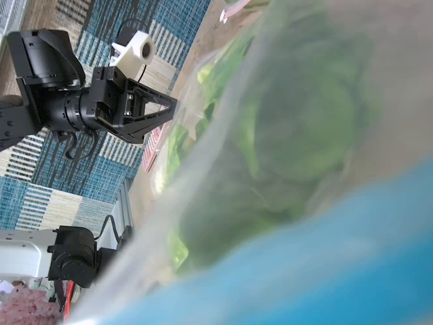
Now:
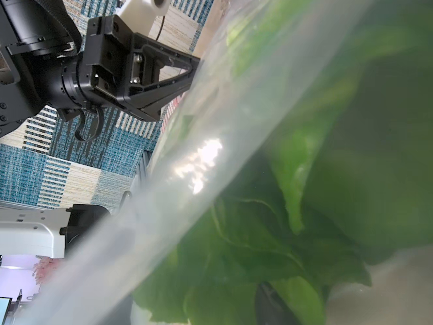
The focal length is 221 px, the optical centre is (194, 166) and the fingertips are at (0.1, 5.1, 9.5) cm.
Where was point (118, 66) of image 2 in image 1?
[114, 102]
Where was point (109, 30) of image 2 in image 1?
[111, 77]
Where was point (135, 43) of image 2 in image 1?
[128, 86]
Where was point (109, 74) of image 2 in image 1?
[107, 108]
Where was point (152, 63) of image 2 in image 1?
[140, 100]
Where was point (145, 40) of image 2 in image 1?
[136, 84]
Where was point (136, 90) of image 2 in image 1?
[128, 120]
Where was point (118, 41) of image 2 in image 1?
[116, 84]
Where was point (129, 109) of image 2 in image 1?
[120, 134]
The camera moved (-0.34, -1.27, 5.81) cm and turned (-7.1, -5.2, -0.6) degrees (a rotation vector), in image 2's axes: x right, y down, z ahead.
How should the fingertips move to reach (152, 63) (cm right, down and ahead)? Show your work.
Match in image 1: (140, 100)
Lens distortion: small, but non-square pixels can throw off triangulation
Estimated depth ≈ 23.2 cm
Right of the camera ≈ -4.5 cm
Down from the camera ≈ -10.1 cm
From the fingertips = (right, down, depth) - fingertips = (-4.5, -10.1, 23.2) - (0.1, 5.1, 9.5) = (-4.6, -15.2, 13.7) cm
If I closed now, would that point be between the fingertips? no
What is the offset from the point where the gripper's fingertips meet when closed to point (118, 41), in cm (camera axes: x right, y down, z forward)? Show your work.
Match in image 1: (116, 84)
Lens distortion: small, but non-square pixels can throw off triangulation
Estimated depth ≈ 20.7 cm
Right of the camera ≈ -7.2 cm
Down from the camera ≈ -11.0 cm
From the fingertips = (right, down, depth) - fingertips = (-7.2, -11.0, 20.7) - (0.1, 5.1, 9.5) = (-7.3, -16.1, 11.2) cm
If I closed now, would that point be between the fingertips? no
